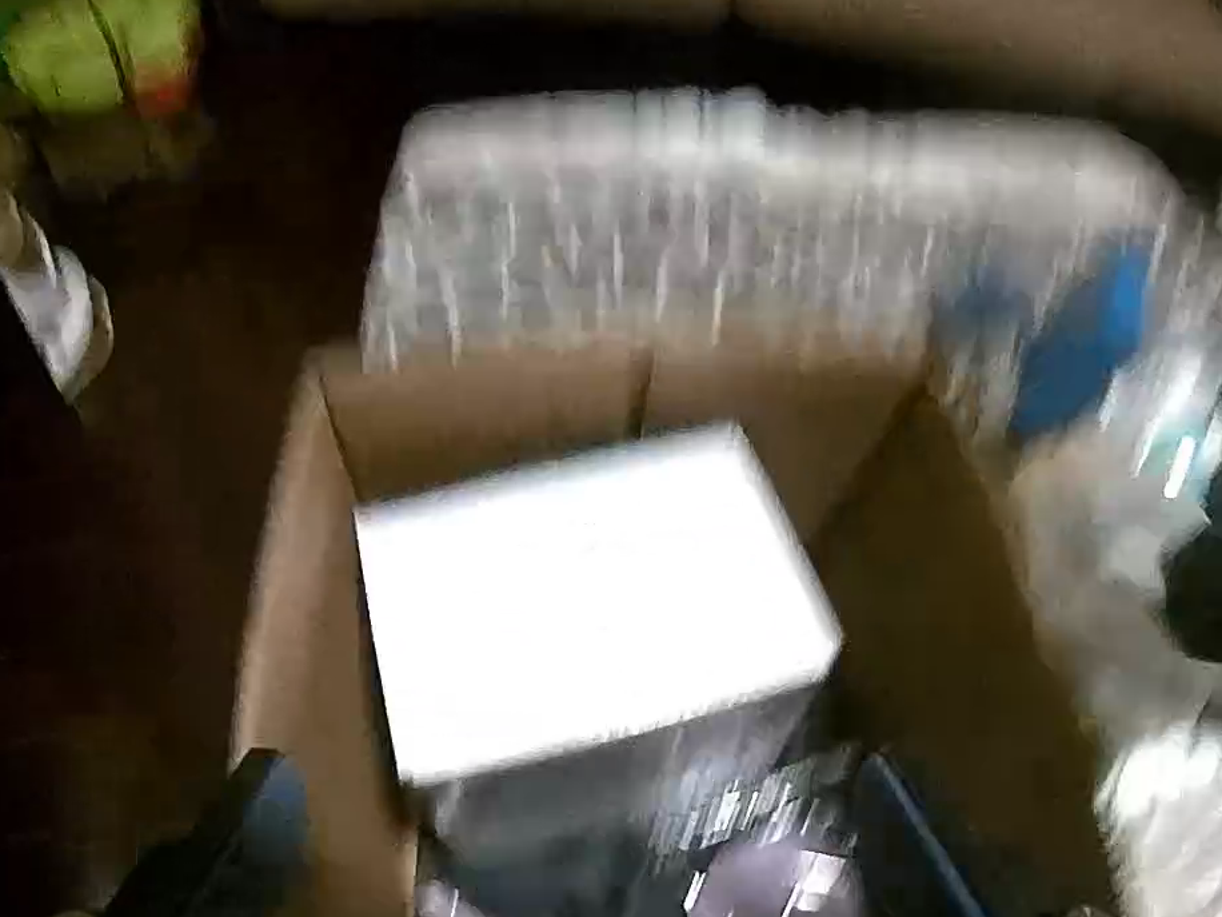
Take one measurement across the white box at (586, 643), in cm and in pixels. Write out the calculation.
True size ~ 12.2 cm
Endpoints: (382, 693), (820, 586)
Size in pixels = sqrt((820 - 382)**2 + (693 - 586)**2) = 451 px
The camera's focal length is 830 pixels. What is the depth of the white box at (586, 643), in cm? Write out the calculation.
Depth = focal length * true size / size in pixels = 830 * 12.2 / 451 = 22.5 cm
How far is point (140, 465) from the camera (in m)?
0.867
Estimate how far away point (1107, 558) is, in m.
0.250
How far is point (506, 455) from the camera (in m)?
0.247
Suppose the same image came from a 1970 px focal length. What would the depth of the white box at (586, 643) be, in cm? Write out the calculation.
Depth = focal length * true size / size in pixels = 1970 * 12.2 / 451 = 53.3 cm
